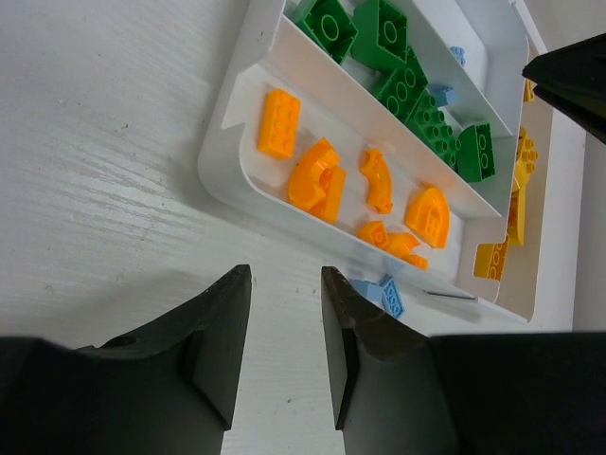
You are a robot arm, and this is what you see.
To place a caption next to the small blue lego at pixel column 392, row 300 inside the gap between the small blue lego at pixel column 392, row 300 and the gripper, should it sit to the right or left of the small blue lego at pixel column 392, row 300?
left
To keep clear of the small blue brick at pixel column 373, row 289, which way should the gripper head, right or left, from the camera's view?
left
